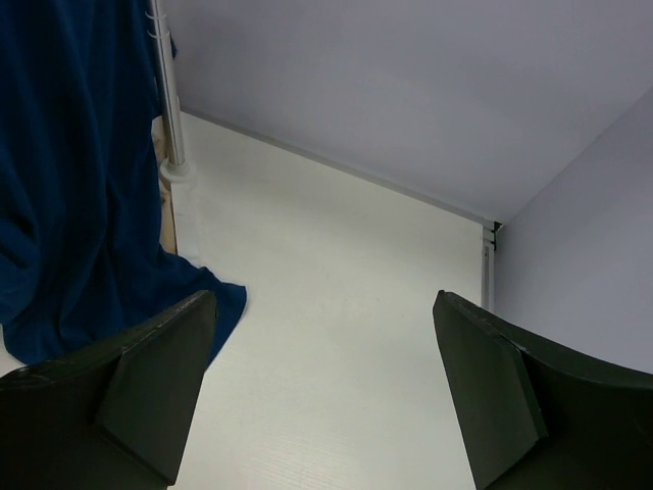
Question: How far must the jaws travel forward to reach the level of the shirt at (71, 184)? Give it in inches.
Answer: Roughly 8.7 in.

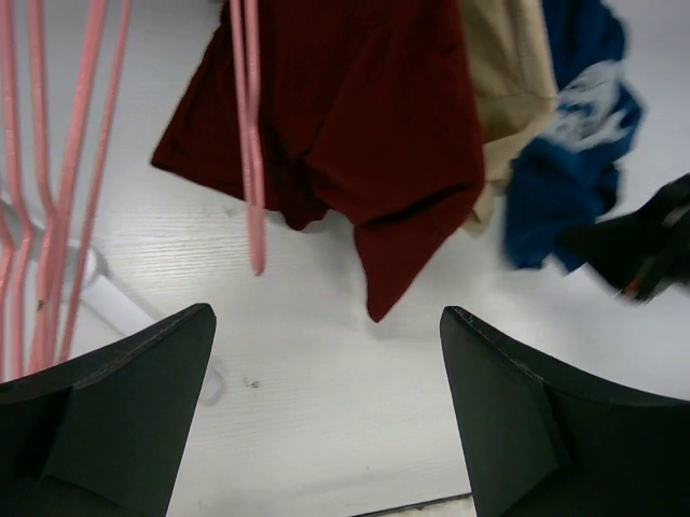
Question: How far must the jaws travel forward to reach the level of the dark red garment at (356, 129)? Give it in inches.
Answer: Roughly 7.0 in.

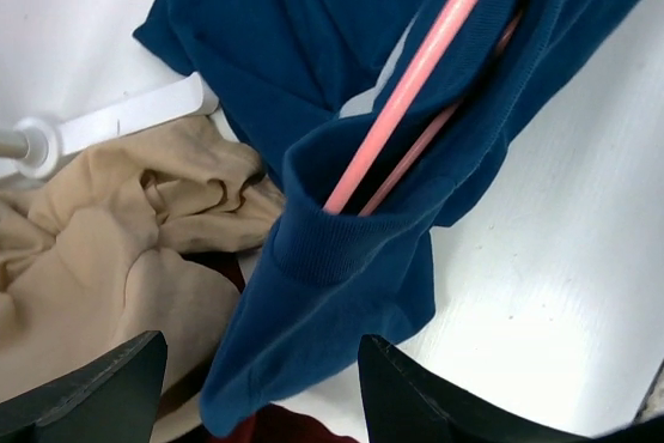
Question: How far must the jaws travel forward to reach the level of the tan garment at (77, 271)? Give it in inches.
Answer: Roughly 6.8 in.

